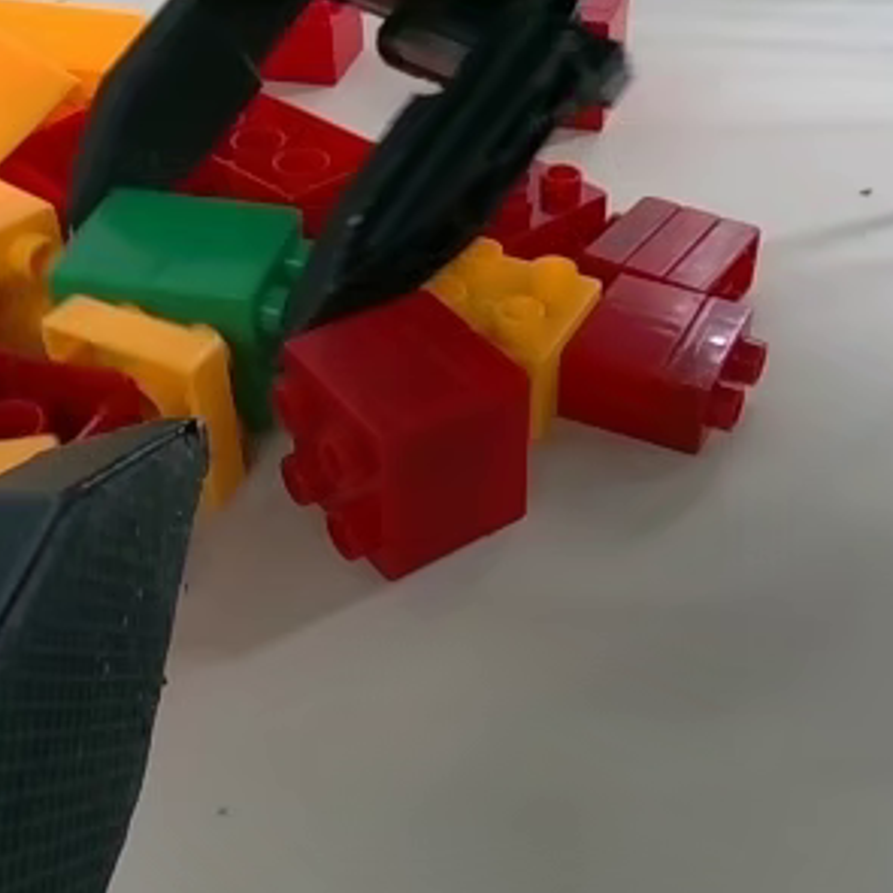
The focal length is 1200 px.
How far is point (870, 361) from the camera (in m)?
0.256
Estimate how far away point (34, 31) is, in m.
0.301
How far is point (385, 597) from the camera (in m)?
0.198
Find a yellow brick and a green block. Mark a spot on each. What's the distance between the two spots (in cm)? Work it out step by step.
Yellow brick: pixel (180, 361), depth ≈ 20.0 cm
Green block: pixel (201, 261), depth ≈ 21.4 cm
Offset across the image ≈ 1.8 cm
Depth offset = 21.4 - 20.0 = 1.4 cm
Distance = √(offset across the image² + depth offset²) = √(1.8² + 1.4²) = 2.3 cm
